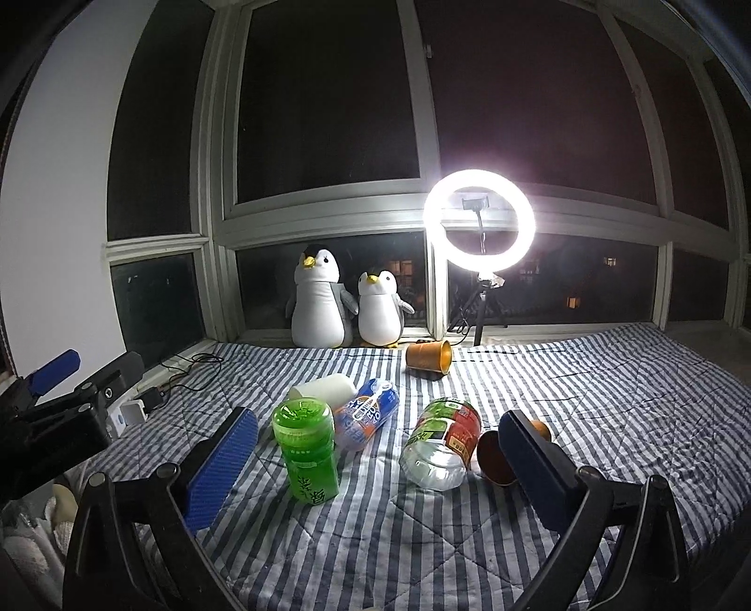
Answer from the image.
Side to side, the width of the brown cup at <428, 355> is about 58 mm.
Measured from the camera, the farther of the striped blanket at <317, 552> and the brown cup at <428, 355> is the brown cup.
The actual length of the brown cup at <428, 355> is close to 100 mm.
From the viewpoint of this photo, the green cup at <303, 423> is 269 mm away.
